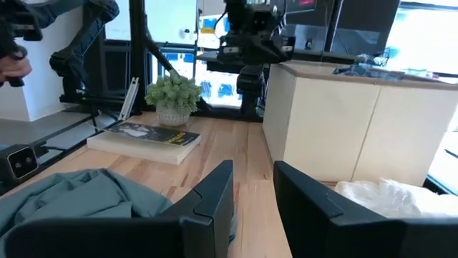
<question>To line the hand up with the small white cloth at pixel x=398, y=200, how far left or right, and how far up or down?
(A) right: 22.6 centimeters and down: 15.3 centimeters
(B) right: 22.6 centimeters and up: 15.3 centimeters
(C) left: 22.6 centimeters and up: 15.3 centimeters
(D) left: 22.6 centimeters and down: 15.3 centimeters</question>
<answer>A</answer>
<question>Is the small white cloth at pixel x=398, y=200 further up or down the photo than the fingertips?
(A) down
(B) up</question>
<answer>A</answer>
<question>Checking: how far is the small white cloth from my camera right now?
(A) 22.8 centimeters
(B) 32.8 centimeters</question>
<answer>B</answer>
